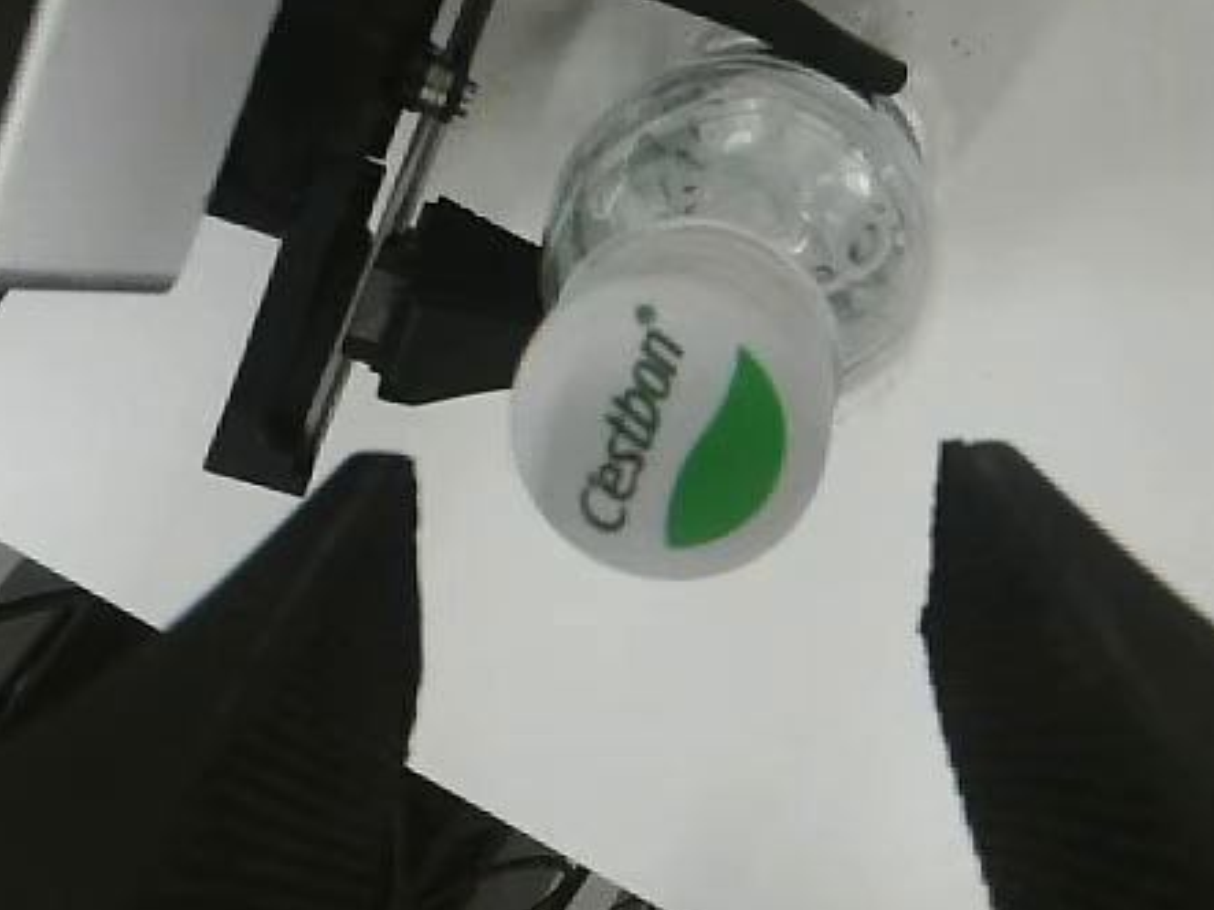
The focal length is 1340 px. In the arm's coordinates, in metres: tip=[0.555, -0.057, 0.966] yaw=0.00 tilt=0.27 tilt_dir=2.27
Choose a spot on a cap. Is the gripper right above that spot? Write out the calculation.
Cap: pixel (678, 437)
Where the gripper would land: (693, 510)
Error right in the picture ~ -0.002 m
Error up in the picture ~ 0.008 m
Picture right, in the arm's axes = (cos(yaw), sin(yaw)) = (cos(0.00), sin(0.00)) = (1.000, 0.000)
Picture up, in the arm's axes = (-sin(yaw), cos(yaw)) = (0.000, 1.000)
Move = error right * picture right + error up * picture up = -0.002 * (1.000, 0.000) + 0.008 * (0.000, 1.000) = (-0.002, 0.008) m
Goal = tip + move = (0.555, -0.057) + (-0.002, 0.008) = (0.553, -0.049) m
Length of the move = sqrt((-0.002)**2 + 0.008**2) = 0.008 m
Lined up (within 0.02 m)? 0.008 < 0.02, so yes
